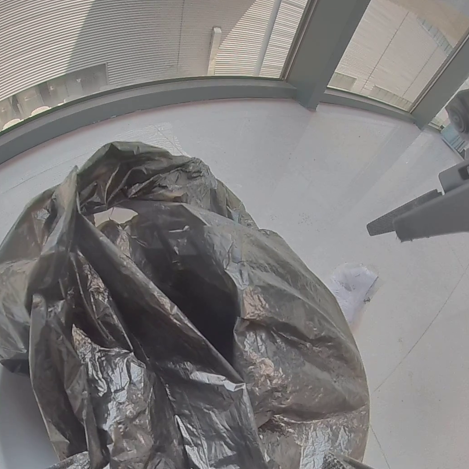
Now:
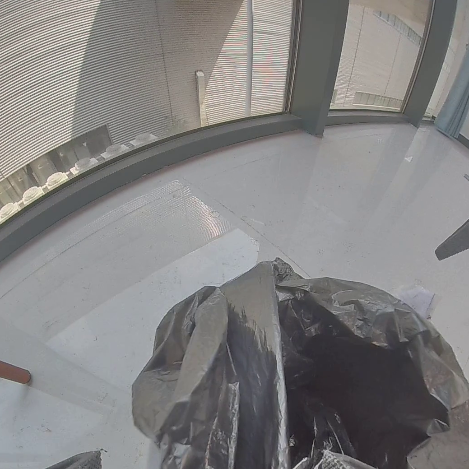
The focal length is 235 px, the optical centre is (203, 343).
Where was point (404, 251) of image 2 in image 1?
[365, 234]
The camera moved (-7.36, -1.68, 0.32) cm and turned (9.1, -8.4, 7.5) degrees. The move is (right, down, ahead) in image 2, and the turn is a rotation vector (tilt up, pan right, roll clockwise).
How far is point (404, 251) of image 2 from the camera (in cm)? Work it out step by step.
In image 1: (365, 234)
Lens distortion: too large to triangulate
Estimated depth ≈ 45.4 cm
